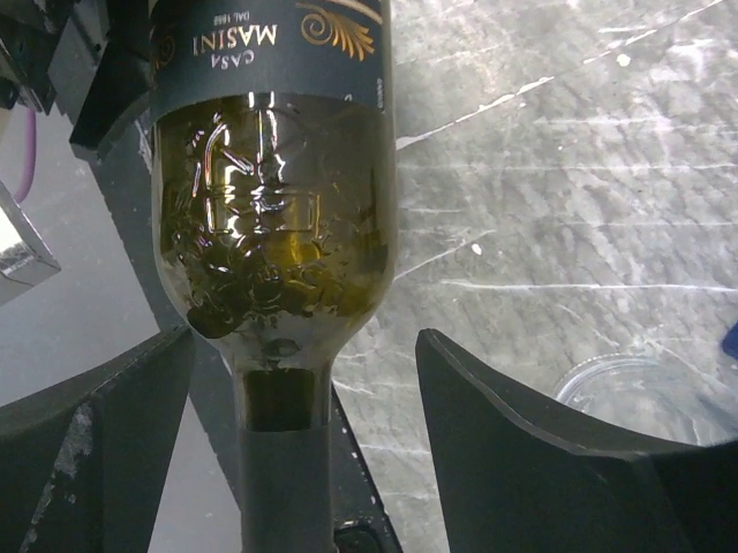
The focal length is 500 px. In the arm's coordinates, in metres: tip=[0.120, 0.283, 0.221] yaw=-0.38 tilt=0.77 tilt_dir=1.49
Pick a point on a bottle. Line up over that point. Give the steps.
Bottle: at (272, 115)
Where the gripper would land: (301, 336)
Error right in the picture ~ -0.001 m
Error up in the picture ~ 0.061 m
Picture right, in the arm's axes = (cos(yaw), sin(yaw)) = (cos(-0.38), sin(-0.38)) = (0.929, -0.371)
Picture up, in the arm's axes = (-sin(yaw), cos(yaw)) = (0.371, 0.929)
Move = error right * picture right + error up * picture up = -0.001 * (0.929, -0.371) + 0.061 * (0.371, 0.929) = (0.022, 0.057) m
Goal = tip + move = (0.120, 0.283) + (0.022, 0.057) = (0.142, 0.340) m
Length of the move = sqrt(0.022**2 + 0.057**2) = 0.061 m
Already lined up (within 0.02 m)? 0.061 >= 0.02, so no
